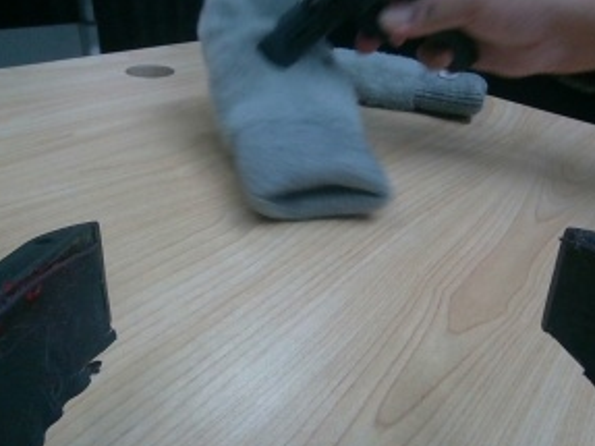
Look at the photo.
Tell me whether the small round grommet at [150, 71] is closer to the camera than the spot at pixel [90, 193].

no

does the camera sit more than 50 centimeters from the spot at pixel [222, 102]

no

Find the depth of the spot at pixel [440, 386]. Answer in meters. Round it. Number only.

0.16

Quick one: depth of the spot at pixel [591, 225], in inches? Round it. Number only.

11

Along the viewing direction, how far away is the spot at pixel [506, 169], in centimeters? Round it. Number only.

34

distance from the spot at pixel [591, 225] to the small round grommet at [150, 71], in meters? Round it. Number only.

0.42

